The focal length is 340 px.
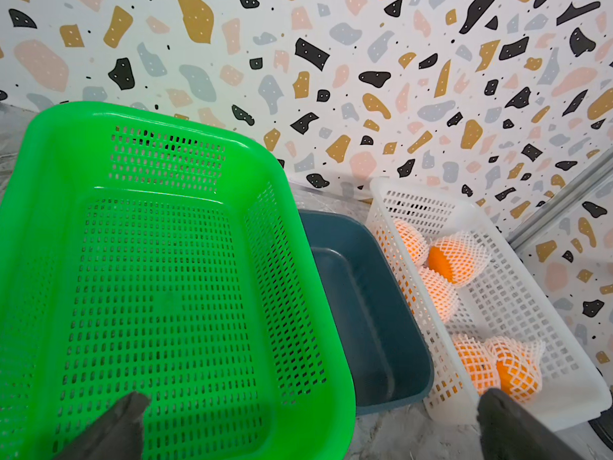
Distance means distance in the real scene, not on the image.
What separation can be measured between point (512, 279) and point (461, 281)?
0.08m

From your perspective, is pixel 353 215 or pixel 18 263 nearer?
pixel 18 263

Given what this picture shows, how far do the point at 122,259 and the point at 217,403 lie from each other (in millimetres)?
172

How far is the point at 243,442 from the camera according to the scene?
0.32 metres

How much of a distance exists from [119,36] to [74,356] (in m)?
0.34

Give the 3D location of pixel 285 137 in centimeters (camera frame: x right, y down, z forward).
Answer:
(-3.6, -14.3, 55.6)

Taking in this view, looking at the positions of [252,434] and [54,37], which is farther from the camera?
[54,37]

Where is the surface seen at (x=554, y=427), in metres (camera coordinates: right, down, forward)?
(0.258, 0.191, 0.359)

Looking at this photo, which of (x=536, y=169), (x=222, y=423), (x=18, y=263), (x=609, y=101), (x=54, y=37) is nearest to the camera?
(x=18, y=263)

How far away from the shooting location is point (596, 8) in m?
0.48

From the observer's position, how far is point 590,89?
57.6 centimetres

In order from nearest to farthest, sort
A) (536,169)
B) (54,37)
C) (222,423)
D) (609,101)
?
(222,423), (54,37), (609,101), (536,169)

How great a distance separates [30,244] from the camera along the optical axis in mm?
276

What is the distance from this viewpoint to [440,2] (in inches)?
17.37

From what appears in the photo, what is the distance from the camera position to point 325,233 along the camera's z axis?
1.622 ft

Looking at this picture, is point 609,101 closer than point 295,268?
No

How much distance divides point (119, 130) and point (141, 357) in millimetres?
226

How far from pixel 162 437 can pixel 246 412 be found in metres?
0.07

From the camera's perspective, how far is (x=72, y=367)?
296mm

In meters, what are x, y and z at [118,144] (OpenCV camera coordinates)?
(-0.213, -0.091, 0.384)

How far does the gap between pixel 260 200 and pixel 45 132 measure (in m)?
0.23

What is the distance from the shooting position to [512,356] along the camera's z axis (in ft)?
1.43

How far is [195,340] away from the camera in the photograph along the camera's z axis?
35.4cm
